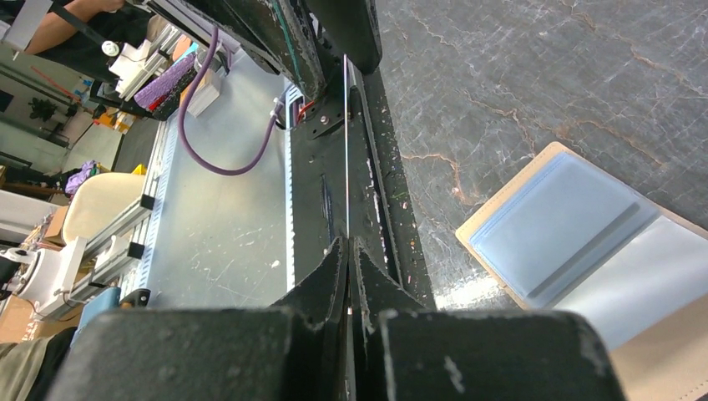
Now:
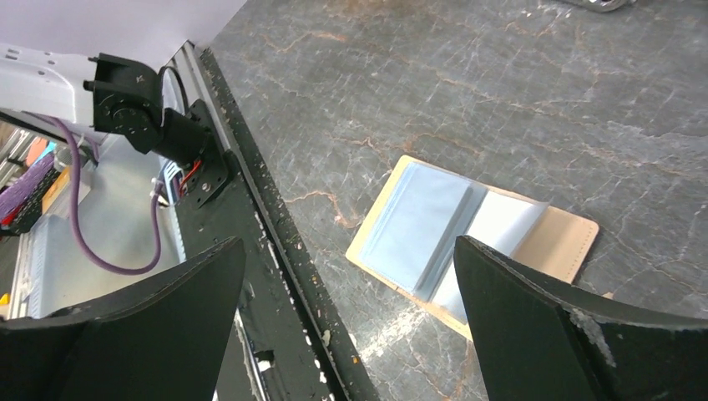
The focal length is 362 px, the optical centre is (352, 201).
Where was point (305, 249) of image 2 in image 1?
[410, 210]
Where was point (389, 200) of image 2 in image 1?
[523, 189]
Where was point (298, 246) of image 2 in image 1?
[403, 205]
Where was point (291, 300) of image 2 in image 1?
[385, 258]
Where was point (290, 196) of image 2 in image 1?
[407, 152]
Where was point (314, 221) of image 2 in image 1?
[428, 186]
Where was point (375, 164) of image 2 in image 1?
[515, 143]
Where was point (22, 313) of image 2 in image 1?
[153, 190]
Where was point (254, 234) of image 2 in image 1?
[362, 180]
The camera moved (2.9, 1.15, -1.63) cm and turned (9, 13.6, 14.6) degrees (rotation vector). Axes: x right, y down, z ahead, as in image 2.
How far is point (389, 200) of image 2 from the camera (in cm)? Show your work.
Same point in image 1: (523, 189)
Lens distortion: small
Without the rotation = (523, 189) rotated by (-9, -13.6, -14.6) degrees = (427, 215)
Shift in x = 427 − 389 = 38 px
Pixels from centre = 427 − 352 = 75 px
Depth = (focal length × move right − pixels from centre × move ahead) ÷ shift = (362 × 2.9 − 75 × (-1.63)) ÷ 38 = (1049.8 − (-122.25)) ÷ 38 = 1172.05 ÷ 38 = 30.8 cm
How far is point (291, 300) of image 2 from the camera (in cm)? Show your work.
Same point in image 1: (385, 258)
Lens distortion: small
Without the rotation = (385, 258) rotated by (-9, -13.6, -14.6) degrees = (320, 318)
Shift in x = 320 − 291 = 29 px
Pixels from centre = 320 − 352 = -32 px
Depth = (focal length × move right − pixels from centre × move ahead) ÷ shift = (362 × 2.9 − (-32) × (-1.63)) ÷ 29 = (1049.8 − 52.16) ÷ 29 = 997.64 ÷ 29 = 34.4 cm
